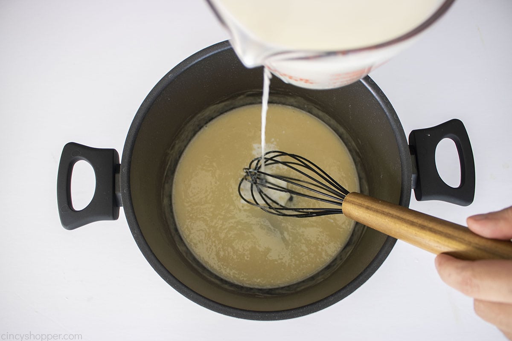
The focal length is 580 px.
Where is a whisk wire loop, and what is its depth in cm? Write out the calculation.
Pixel: (290, 186)
Opposite edges: (243, 177), (344, 196)
Size in the image = √((344 − 243)² + (196 − 177)²) = 103 px
Real size ≈ 10.0 cm
Distance = focal length × real size ÷ size in the image = 580 × 10.0 ÷ 103 = 56.3 cm
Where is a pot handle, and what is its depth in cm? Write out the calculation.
Pixel: (103, 186)
Opposite edges: (86, 223), (91, 148)
Size in the image = √((91 − 86)² + (223 − 148)²) = 75 px
Real size ≈ 6.3 cm
Distance = focal length × real size ÷ size in the image = 580 × 6.3 ÷ 75 = 48.7 cm
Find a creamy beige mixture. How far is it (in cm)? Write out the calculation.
Pixel: (245, 223)
Opposite edges: (252, 105), (261, 287)
Size in the image = √((261 − 252)² + (287 − 105)²) = 182 px
Real size ≈ 17.8 cm
Distance = focal length × real size ÷ size in the image = 580 × 17.8 ÷ 182 = 56.7 cm
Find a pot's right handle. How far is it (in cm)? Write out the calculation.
Pixel: (428, 163)
Opposite edges: (434, 127), (450, 202)
Size in the image = √((450 − 434)² + (202 − 127)²) = 77 px
Real size ≈ 6.3 cm
Distance = focal length × real size ÷ size in the image = 580 × 6.3 ÷ 77 = 47.5 cm
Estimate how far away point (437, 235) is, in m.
0.37
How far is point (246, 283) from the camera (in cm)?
54.9
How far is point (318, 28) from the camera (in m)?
0.35
